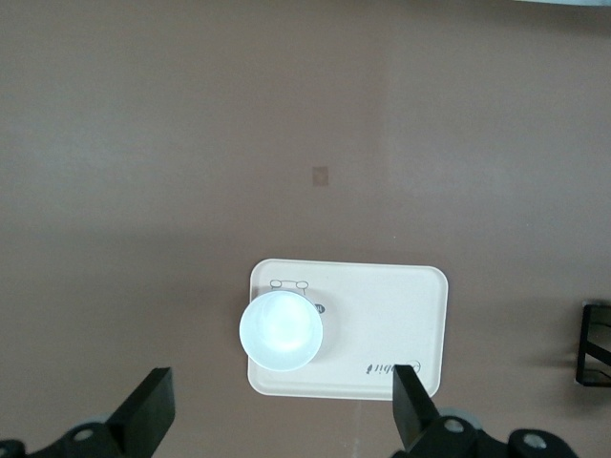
Measured from the camera, the beige tray at 382,315 is 58 cm away.
From the viewpoint of this photo, the spot at pixel 254,160 is 56 cm away.
The spot at pixel 436,207 has a depth from the camera of 57 cm.
From the lens, the spot at pixel 432,111 is about 56 cm away.
The spot at pixel 15,346 appears at a camera distance of 59 cm.
From the look of it, the spot at pixel 279,443 is 61 cm from the camera.
